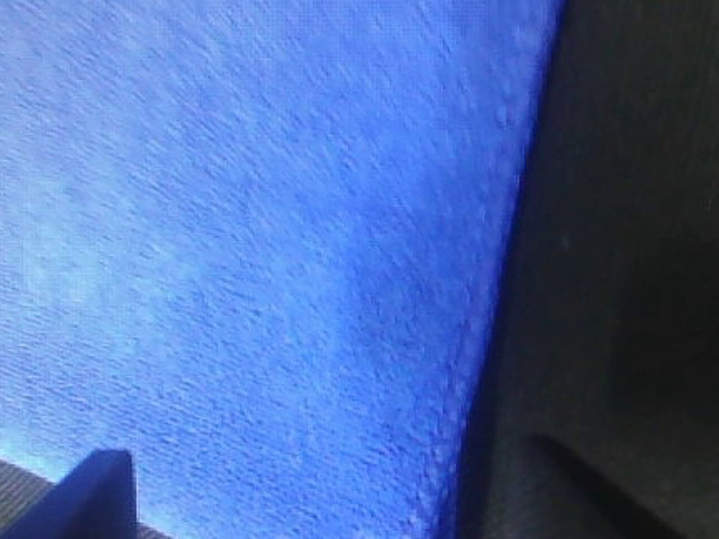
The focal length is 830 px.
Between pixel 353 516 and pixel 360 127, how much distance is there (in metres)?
0.076

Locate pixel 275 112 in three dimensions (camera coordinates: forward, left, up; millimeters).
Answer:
(156, 16, 29)

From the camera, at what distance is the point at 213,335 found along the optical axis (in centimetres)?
17.4

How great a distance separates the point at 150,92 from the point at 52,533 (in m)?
0.102

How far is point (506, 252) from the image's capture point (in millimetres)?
145

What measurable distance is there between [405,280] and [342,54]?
4.2cm

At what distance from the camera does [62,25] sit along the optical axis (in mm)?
172

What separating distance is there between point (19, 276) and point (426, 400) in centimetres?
10.4

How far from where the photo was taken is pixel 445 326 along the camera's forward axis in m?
0.151

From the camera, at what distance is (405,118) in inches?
5.73

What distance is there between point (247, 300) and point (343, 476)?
0.132ft

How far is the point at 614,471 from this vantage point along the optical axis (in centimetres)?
14.7

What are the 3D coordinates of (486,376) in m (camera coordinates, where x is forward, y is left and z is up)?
(0.153, -0.023, -0.020)

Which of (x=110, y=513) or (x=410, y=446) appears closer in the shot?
(x=110, y=513)

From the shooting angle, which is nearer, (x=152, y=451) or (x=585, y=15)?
(x=585, y=15)

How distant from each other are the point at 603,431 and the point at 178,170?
0.312 feet

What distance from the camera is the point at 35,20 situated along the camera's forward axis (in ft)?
0.574

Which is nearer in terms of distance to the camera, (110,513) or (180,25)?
(110,513)

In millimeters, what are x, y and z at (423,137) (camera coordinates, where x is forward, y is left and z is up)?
(145, -11, 23)

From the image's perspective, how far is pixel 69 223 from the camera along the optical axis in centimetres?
18.5

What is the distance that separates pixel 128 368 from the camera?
0.186m
